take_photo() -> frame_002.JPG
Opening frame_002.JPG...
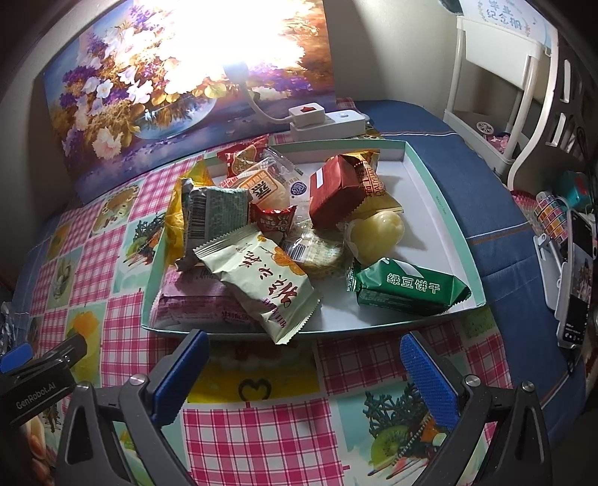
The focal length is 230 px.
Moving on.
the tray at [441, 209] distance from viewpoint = 20.7 cm
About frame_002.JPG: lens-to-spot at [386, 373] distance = 15.6 cm
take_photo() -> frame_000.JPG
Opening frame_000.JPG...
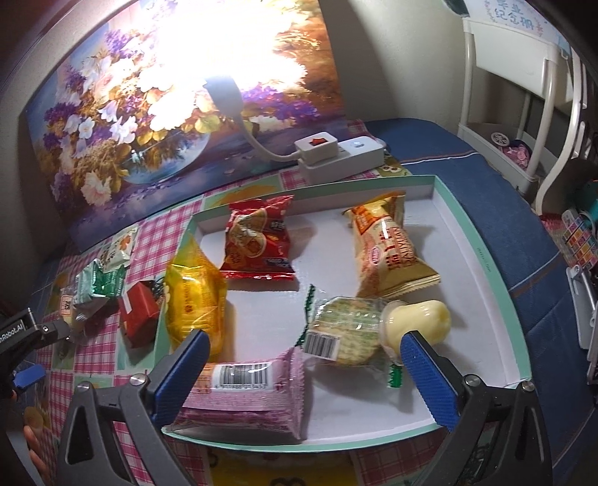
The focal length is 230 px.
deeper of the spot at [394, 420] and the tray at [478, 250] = the tray at [478, 250]
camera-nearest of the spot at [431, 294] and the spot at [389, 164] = the spot at [431, 294]
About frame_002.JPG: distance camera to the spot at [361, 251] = 18.0 cm
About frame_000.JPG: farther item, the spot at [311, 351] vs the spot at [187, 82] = the spot at [187, 82]
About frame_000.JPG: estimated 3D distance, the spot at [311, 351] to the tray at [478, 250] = 17.5 cm
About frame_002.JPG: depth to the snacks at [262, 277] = 15.8 cm
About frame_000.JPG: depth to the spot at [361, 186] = 23.5 cm
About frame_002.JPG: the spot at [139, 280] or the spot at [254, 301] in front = the spot at [254, 301]
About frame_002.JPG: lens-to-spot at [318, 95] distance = 31.1 cm
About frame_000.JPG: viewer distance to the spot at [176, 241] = 27.6 cm
